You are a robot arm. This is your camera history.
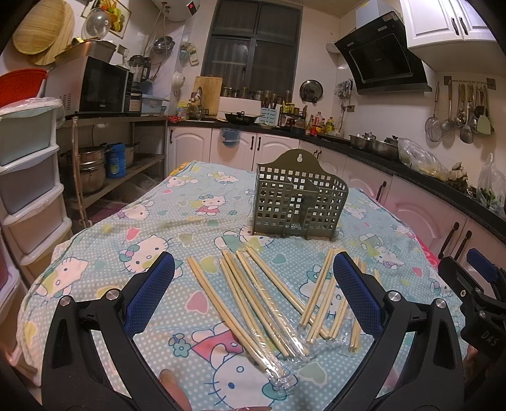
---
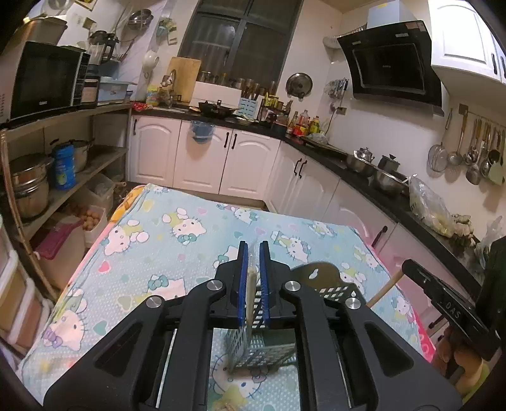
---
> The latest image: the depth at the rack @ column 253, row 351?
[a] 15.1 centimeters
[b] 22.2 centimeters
[a] 15.1 centimeters
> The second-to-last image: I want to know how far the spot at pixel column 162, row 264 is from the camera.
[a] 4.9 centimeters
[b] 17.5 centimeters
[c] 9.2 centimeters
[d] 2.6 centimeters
[c] 9.2 centimeters
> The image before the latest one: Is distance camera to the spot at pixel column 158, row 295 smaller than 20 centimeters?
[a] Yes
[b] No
[a] Yes
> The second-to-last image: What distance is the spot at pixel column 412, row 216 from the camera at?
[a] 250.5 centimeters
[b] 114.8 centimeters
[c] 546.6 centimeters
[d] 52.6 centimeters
[d] 52.6 centimeters
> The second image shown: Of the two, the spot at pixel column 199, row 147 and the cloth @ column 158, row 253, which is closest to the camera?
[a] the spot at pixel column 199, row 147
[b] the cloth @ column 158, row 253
[b] the cloth @ column 158, row 253
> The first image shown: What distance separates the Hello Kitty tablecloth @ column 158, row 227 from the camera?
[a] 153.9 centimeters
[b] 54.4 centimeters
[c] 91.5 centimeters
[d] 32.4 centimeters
[d] 32.4 centimeters
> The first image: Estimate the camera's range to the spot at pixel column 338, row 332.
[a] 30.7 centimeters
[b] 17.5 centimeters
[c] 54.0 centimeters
[b] 17.5 centimeters
